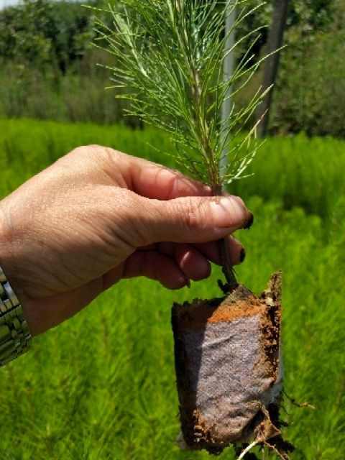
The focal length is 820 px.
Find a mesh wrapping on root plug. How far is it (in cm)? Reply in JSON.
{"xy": [228, 366], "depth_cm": 44.4}
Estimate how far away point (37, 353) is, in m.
0.69
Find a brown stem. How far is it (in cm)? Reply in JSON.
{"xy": [226, 254], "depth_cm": 48.2}
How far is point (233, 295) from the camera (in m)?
0.45
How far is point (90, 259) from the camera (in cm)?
51.3
